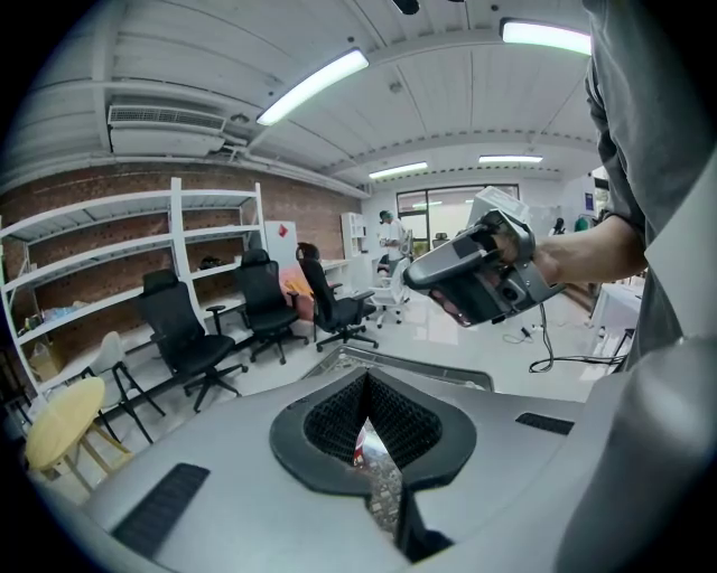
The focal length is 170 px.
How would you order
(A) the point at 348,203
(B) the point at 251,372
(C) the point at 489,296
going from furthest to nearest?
(A) the point at 348,203 > (B) the point at 251,372 > (C) the point at 489,296

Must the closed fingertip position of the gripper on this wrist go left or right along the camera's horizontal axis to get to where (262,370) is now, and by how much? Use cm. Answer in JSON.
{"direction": "left", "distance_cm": 92.5}

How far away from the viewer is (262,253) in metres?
1.676

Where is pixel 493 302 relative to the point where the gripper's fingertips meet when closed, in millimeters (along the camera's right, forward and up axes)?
(133, 49, 34)

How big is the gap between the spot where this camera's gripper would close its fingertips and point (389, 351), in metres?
1.602

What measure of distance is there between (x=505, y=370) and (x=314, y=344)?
72.14 inches

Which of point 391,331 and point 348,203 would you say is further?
point 348,203

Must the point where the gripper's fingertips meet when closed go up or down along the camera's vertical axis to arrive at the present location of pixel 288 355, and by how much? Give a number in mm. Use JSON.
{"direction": "down", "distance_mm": 649}

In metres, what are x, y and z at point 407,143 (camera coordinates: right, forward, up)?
(0.703, 2.253, 2.314)

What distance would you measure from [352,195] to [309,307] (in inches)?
138.01

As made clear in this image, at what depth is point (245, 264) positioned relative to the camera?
1.559 m

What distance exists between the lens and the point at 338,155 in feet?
8.490

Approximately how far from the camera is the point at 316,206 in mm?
3190

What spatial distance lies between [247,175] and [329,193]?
190.4 centimetres

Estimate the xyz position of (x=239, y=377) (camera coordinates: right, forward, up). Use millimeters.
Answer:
(-1105, 1194, -821)

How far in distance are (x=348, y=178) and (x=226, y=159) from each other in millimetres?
2788

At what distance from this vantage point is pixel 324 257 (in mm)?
3465

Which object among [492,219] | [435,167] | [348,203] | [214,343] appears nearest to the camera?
[492,219]

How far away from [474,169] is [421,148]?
2.045 meters

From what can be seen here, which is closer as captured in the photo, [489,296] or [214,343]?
[489,296]

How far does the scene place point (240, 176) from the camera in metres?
1.827

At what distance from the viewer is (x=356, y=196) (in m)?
4.205

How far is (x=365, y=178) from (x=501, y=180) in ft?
10.927

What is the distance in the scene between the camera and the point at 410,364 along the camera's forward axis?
0.559m

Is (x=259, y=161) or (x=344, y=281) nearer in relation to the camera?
(x=259, y=161)

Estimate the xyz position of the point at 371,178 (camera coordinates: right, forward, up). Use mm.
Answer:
(184, 3863, 2695)

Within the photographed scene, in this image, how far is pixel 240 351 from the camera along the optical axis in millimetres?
1553
